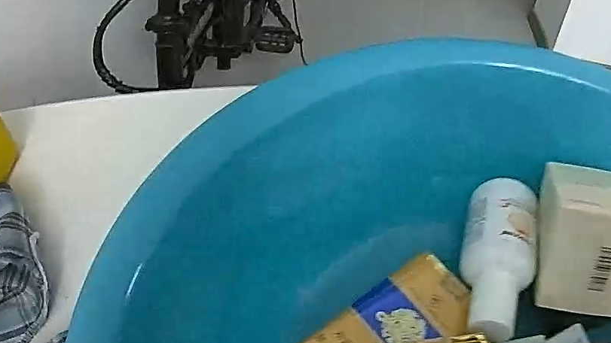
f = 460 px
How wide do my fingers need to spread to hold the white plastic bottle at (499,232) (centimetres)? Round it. Around 4 centimetres, I'd say.
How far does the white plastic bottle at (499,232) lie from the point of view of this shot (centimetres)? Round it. Estimated at 23 centimetres.
